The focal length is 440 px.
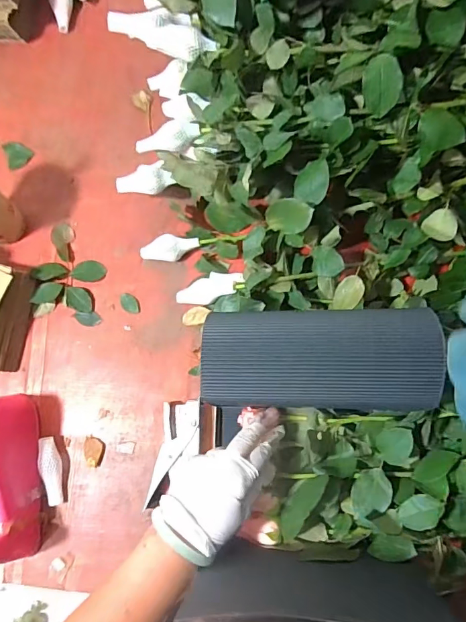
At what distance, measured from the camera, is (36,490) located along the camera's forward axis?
0.553 metres

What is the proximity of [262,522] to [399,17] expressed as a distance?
0.579m

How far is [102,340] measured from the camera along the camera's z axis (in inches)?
23.95

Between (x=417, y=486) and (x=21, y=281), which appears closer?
(x=417, y=486)

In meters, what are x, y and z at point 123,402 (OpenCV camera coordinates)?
(-0.149, 0.125, 0.586)

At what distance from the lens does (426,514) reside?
428 mm

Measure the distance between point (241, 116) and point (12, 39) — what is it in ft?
1.272

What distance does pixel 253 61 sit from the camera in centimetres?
55.1

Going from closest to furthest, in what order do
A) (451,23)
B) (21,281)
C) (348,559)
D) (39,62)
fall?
(348,559) → (451,23) → (21,281) → (39,62)

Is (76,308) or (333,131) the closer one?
(333,131)

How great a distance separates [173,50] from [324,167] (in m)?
0.261

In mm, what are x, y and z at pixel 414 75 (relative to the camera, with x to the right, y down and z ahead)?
(202, -259, 507)

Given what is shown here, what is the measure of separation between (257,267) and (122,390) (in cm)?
24.6

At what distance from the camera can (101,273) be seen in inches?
24.74

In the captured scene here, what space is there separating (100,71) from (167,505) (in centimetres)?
64.4

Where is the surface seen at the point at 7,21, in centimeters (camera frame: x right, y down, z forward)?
(-32.1, -40.7, 66.9)

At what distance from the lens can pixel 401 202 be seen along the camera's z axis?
570mm

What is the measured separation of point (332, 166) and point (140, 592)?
48.1cm

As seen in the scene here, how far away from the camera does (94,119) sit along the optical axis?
0.676m

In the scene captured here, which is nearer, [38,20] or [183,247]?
[183,247]

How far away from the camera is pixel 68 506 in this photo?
0.556 m

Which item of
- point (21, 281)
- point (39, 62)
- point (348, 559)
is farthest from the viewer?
point (39, 62)

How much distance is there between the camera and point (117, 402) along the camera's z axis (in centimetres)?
58.7
